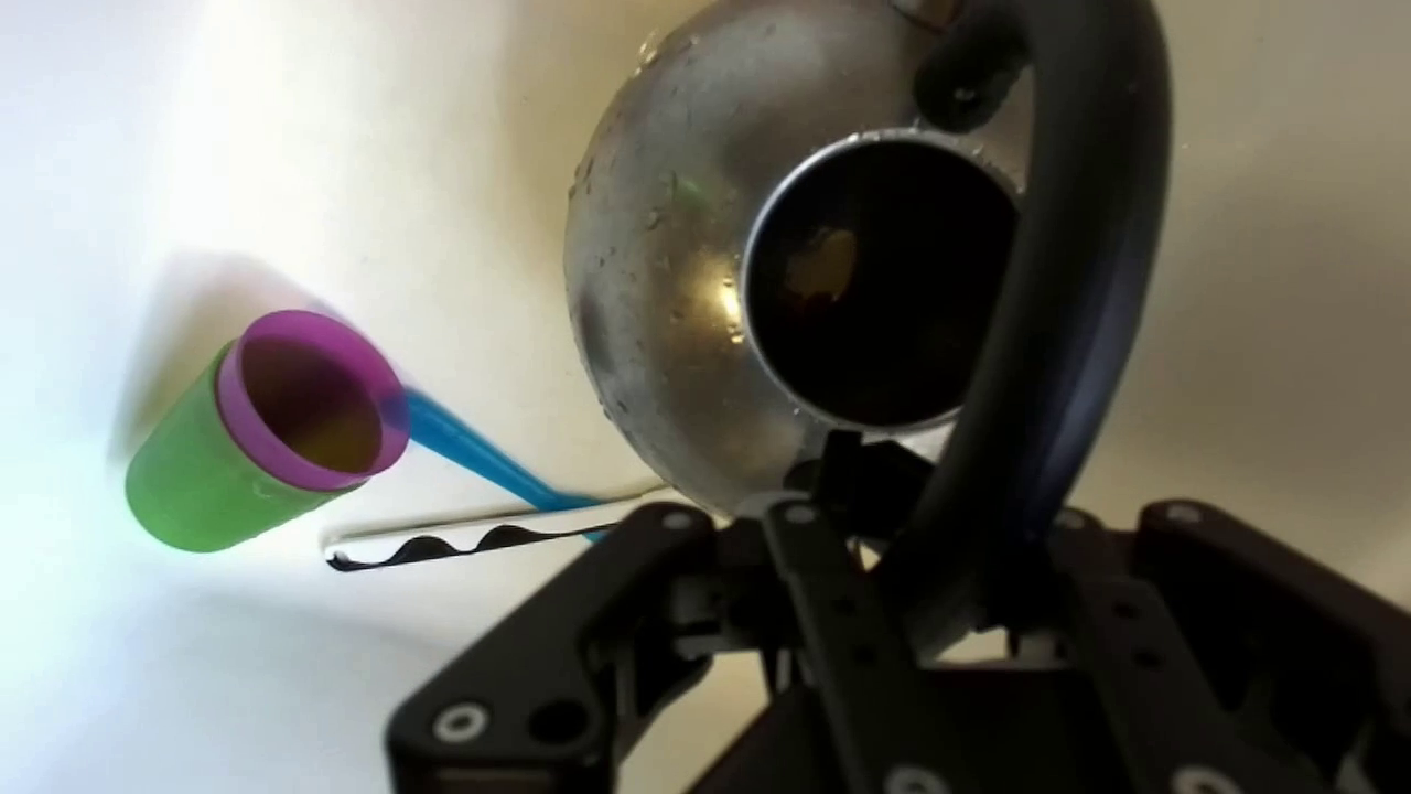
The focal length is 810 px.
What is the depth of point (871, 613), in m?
0.10
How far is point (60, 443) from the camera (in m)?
0.35
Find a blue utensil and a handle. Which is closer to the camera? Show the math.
Blue utensil: pixel (474, 453), depth ≈ 39.0 cm
Handle: pixel (1086, 254), depth ≈ 10.0 cm
Compare the depths: 10.0 < 39.0
Closer to the camera: handle
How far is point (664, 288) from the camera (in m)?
0.21
